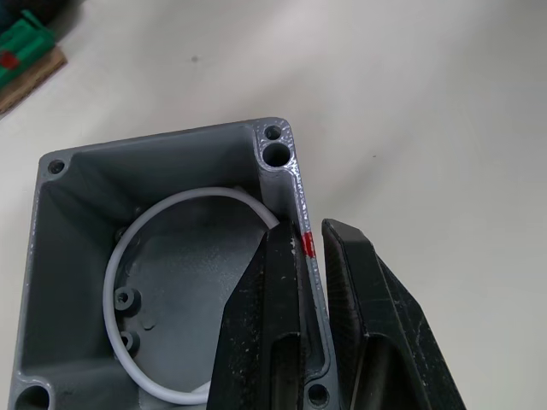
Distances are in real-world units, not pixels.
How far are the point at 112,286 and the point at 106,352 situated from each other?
19mm

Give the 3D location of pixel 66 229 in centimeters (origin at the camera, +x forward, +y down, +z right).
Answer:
(9.5, 0.7, -6.1)

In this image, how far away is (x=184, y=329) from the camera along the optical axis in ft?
0.342

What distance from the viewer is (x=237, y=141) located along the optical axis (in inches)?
3.73

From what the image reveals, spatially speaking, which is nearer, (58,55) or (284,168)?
(284,168)

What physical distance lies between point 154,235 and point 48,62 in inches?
4.74

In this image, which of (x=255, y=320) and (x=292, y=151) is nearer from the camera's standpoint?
(x=255, y=320)

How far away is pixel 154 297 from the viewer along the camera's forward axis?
0.356 ft

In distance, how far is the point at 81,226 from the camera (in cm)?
10.1

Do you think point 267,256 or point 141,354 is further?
point 141,354

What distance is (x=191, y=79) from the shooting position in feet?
0.520

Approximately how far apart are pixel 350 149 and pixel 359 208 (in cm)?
2.5

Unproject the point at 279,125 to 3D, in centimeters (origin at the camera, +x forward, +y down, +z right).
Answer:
(8.8, -2.1, 0.1)

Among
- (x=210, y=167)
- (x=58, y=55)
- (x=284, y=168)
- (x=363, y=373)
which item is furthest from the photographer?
(x=58, y=55)

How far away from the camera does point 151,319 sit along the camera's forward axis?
10.6 cm

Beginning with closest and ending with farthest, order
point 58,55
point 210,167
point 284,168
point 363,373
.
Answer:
point 363,373
point 284,168
point 210,167
point 58,55

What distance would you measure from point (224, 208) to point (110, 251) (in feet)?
0.136

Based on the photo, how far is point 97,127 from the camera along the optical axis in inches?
6.13

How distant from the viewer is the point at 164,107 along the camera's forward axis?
0.155m

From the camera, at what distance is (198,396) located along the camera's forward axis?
3.67 inches

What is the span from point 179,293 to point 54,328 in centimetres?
3.5

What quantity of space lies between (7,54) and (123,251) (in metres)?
0.123

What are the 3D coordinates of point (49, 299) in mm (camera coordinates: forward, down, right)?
(84, 24, -58)
